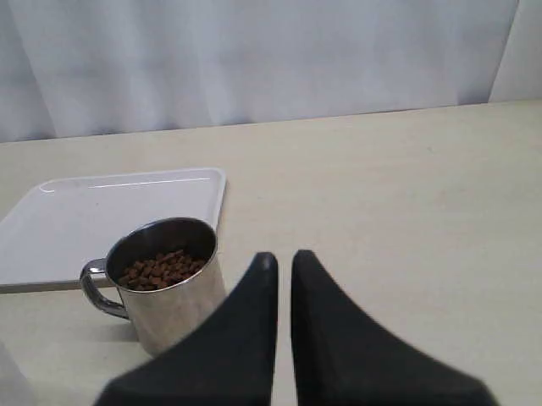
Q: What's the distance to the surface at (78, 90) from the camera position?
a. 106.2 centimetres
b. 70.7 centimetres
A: b.
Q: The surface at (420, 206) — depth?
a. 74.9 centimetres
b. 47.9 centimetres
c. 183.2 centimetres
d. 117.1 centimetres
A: b.
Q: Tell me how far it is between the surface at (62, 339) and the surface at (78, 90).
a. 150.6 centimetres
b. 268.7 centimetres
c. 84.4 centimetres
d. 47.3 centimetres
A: d.
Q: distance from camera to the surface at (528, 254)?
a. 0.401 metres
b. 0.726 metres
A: a.
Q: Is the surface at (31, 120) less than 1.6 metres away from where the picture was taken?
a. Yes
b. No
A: a.
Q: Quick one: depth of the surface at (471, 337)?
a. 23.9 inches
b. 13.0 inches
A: b.
